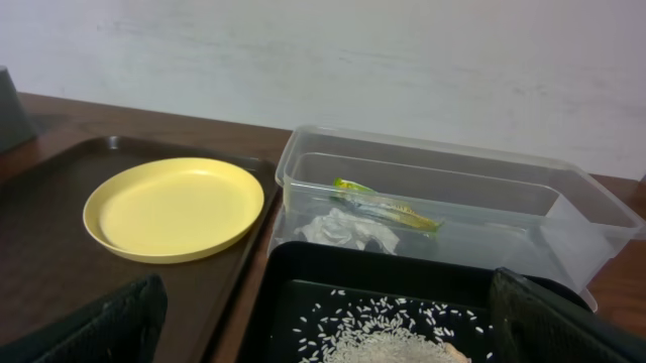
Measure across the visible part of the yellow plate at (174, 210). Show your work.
True size: about 18.1 cm
Edges: (84, 210), (260, 210)
Size in pixels = 260 - 84 = 176 px
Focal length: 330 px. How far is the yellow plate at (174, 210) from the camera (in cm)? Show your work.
Depth = focal length * true size / size in pixels = 330 * 18.1 / 176 = 33.9 cm
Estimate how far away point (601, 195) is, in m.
0.327
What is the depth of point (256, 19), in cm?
52.5
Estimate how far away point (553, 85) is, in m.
0.524
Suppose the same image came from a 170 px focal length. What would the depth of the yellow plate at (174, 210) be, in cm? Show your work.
Depth = focal length * true size / size in pixels = 170 * 18.1 / 176 = 17.5 cm
